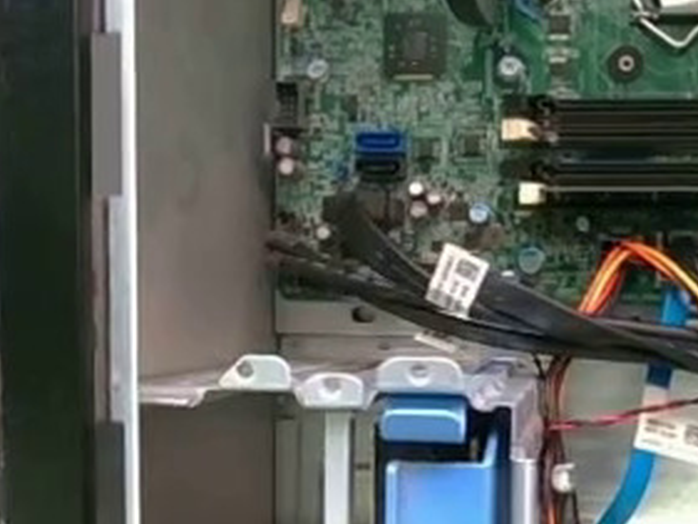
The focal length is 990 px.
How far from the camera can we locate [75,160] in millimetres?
198

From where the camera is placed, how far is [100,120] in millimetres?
202

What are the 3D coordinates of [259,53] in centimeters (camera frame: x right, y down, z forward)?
(-2.9, -6.9, 34.7)

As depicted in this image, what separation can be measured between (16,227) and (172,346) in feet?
0.27

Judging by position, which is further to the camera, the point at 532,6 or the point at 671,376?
the point at 532,6

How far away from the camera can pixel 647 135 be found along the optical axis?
315mm

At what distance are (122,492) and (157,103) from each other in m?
0.11

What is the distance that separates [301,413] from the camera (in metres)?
0.36

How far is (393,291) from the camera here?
11.14 inches

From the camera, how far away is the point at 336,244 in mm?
340

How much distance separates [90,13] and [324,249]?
15.2cm

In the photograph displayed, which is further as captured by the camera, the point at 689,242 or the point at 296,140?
the point at 296,140

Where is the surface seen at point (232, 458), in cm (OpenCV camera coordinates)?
(-3.7, 6.4, 32.2)

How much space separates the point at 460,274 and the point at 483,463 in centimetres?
7.7

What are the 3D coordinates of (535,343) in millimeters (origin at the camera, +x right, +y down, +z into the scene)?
(52, 23, 272)

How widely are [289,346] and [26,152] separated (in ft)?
0.58

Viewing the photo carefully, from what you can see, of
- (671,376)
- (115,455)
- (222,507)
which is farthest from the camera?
(222,507)

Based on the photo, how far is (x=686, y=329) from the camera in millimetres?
277

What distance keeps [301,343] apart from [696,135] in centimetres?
15.6

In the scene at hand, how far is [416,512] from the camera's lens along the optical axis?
7.71 inches

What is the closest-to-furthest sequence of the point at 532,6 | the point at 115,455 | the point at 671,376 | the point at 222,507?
the point at 115,455 < the point at 671,376 < the point at 222,507 < the point at 532,6

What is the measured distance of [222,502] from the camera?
31.0cm

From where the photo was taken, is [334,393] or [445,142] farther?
[445,142]
